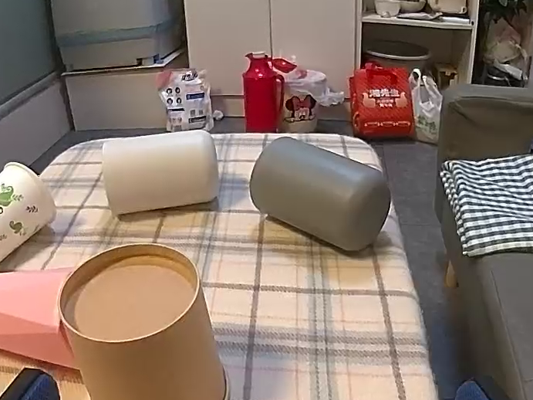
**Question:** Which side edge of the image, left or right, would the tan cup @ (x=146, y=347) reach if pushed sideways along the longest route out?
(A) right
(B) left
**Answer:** (A) right

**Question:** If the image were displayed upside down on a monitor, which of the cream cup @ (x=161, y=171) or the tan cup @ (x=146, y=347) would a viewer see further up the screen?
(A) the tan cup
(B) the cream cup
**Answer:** (A) the tan cup

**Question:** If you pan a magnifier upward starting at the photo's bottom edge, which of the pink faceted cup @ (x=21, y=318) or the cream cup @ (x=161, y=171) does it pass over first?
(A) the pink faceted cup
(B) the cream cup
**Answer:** (A) the pink faceted cup

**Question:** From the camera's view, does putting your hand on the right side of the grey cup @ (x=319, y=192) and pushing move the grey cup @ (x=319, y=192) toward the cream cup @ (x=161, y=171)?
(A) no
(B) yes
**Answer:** (B) yes

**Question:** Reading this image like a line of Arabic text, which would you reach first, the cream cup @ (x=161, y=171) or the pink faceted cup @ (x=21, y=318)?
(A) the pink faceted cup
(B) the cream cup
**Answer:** (B) the cream cup

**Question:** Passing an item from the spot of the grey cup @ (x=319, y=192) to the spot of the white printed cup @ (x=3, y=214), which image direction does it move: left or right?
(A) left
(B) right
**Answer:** (A) left

